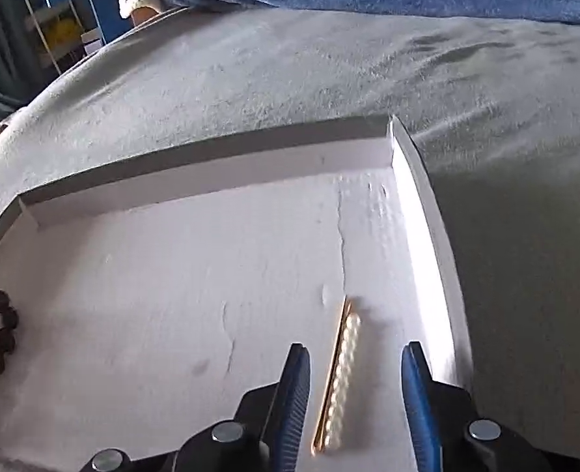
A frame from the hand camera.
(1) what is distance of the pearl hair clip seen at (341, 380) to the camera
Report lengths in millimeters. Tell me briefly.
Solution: 141 mm or so.
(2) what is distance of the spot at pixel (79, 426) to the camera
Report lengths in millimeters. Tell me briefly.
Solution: 151 mm or so.
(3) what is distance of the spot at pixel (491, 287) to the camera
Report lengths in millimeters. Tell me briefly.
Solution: 159 mm or so.
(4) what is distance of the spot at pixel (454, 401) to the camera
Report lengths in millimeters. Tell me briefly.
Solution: 81 mm or so.
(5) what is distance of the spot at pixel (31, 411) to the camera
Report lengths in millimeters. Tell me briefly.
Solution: 161 mm or so.
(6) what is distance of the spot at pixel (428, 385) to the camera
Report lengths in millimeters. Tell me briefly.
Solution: 89 mm or so.
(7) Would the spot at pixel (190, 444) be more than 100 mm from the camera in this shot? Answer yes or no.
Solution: no
